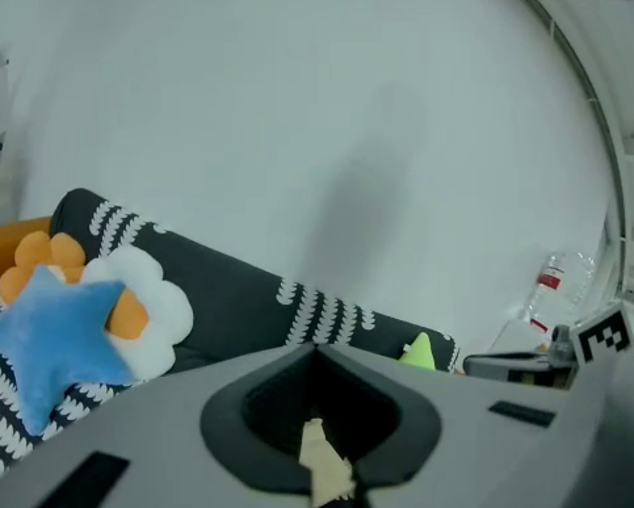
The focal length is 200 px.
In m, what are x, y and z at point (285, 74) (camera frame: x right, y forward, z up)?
(-0.080, 0.411, 0.477)

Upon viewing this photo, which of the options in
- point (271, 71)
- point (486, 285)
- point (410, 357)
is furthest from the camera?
point (486, 285)

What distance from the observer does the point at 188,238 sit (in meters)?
0.49

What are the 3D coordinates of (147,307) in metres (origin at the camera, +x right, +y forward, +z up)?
(-0.393, 0.367, -0.128)

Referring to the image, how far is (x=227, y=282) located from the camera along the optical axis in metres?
0.48

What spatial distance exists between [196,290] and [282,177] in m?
0.36

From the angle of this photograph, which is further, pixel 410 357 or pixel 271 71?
pixel 410 357

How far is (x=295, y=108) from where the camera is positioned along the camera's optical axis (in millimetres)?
441

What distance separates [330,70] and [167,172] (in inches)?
20.74

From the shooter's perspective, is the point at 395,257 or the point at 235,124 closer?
the point at 235,124

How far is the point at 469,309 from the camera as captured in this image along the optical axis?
68.7cm

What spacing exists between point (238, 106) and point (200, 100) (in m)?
0.11

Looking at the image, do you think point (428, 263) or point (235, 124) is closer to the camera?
point (235, 124)

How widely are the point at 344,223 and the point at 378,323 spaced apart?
1.072 ft

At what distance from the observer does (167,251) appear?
0.44 metres

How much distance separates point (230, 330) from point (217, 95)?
2.051 ft

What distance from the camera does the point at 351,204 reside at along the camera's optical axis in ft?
1.72

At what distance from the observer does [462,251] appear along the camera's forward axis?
0.61 metres

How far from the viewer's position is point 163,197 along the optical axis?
45.5 centimetres

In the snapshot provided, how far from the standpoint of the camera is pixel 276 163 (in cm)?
47.5

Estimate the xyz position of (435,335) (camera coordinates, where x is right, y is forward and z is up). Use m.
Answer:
(0.451, 0.666, -0.311)

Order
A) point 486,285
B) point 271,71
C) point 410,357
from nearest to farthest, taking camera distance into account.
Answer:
1. point 271,71
2. point 410,357
3. point 486,285

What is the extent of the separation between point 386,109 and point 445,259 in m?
0.51
